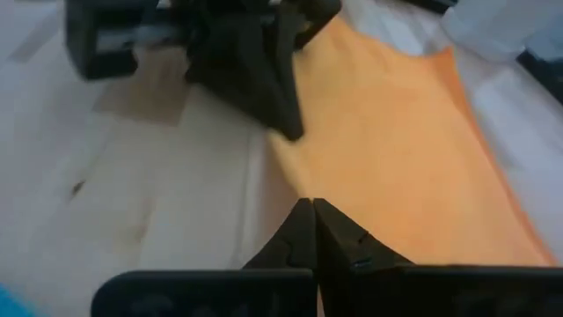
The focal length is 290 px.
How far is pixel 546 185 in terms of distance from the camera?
0.256 m

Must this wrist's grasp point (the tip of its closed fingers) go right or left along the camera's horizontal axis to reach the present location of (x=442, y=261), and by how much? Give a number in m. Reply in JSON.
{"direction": "right", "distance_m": 0.084}

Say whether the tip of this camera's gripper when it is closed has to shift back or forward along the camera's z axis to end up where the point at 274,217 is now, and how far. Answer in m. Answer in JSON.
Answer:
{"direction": "forward", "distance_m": 0.040}

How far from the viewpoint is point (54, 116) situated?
14.5cm

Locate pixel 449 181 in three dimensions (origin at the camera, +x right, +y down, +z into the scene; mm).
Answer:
(127, 17, 216)

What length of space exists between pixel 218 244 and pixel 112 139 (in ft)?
0.260

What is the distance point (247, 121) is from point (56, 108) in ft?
0.340

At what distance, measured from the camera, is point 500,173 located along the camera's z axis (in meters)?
0.244

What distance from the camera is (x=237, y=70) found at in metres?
0.174

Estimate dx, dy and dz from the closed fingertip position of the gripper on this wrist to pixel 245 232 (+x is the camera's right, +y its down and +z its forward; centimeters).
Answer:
(-2.8, 1.7, 2.9)

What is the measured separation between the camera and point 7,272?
101mm

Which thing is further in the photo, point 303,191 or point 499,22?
point 499,22

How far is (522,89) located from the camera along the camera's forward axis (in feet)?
1.314

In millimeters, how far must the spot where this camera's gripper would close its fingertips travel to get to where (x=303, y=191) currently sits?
57

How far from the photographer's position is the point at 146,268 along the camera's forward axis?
0.116 m

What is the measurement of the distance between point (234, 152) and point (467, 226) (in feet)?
0.537

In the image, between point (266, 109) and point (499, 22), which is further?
point (499, 22)

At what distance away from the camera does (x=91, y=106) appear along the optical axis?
15.6cm

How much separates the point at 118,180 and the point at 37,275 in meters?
0.047

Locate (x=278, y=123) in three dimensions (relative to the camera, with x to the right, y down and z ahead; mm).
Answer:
(-2, -23, 186)

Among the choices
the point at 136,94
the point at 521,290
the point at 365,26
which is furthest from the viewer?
the point at 365,26

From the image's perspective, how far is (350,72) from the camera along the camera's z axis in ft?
0.883

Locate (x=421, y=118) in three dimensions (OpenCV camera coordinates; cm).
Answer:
(12.7, -3.8, 25.8)

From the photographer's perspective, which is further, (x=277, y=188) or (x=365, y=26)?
(x=365, y=26)

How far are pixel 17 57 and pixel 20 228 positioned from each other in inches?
4.35

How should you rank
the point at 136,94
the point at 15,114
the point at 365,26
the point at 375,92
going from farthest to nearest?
the point at 365,26 > the point at 375,92 > the point at 136,94 > the point at 15,114

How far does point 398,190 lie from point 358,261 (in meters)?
0.147
